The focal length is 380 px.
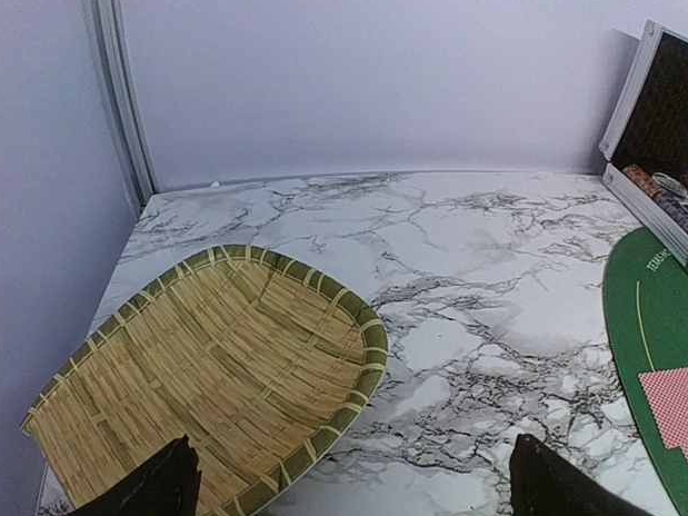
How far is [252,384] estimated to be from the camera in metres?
0.213

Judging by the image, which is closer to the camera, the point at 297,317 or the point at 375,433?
the point at 375,433

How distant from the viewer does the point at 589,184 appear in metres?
0.436

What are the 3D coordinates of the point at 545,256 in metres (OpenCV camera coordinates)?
(0.187, -0.003, 0.316)

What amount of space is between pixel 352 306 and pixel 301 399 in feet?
0.210

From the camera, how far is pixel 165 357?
21.8 centimetres

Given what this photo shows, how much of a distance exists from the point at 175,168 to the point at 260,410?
1.117 feet

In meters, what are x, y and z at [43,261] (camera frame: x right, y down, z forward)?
(-0.245, 0.001, 0.239)

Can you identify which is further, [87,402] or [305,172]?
[305,172]

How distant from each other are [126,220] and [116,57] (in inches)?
7.46

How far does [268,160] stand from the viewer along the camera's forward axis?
0.437m

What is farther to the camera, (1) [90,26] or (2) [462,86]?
(2) [462,86]

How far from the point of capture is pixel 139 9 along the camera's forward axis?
0.953 ft

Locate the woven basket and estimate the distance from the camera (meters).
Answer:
(210, 374), 0.218 meters

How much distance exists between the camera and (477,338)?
0.810 feet

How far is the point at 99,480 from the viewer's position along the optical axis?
14.2cm

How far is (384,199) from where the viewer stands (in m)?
0.384

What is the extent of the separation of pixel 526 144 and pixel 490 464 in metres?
0.416
